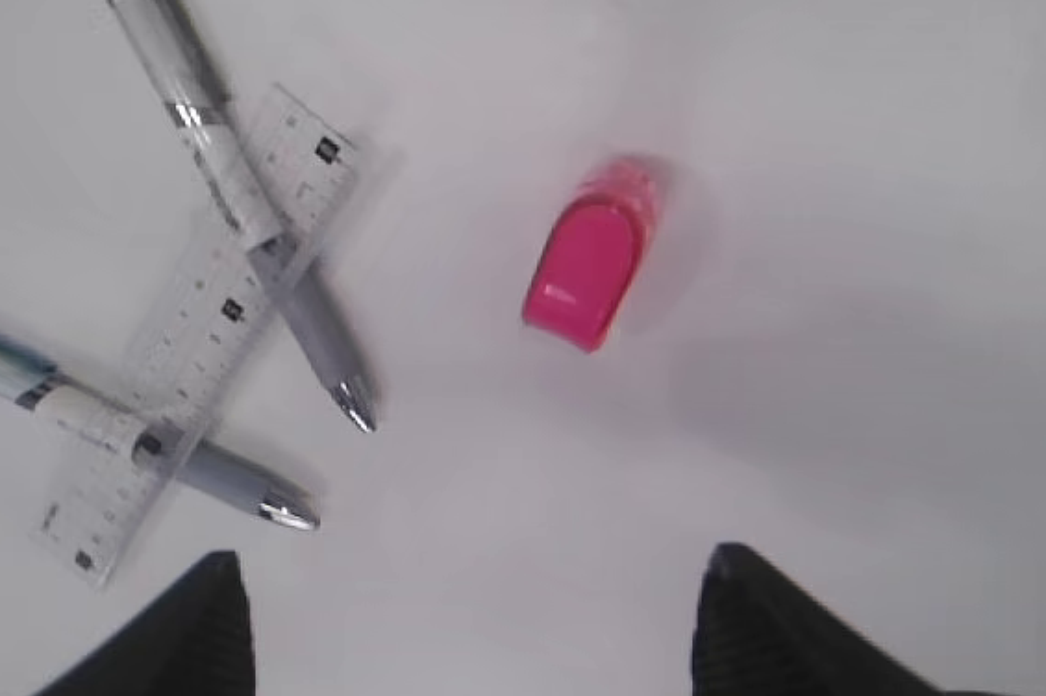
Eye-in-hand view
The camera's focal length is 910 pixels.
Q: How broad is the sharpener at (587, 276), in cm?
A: roughly 2.0 centimetres
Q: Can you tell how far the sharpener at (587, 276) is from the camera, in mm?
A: roughly 182 millimetres
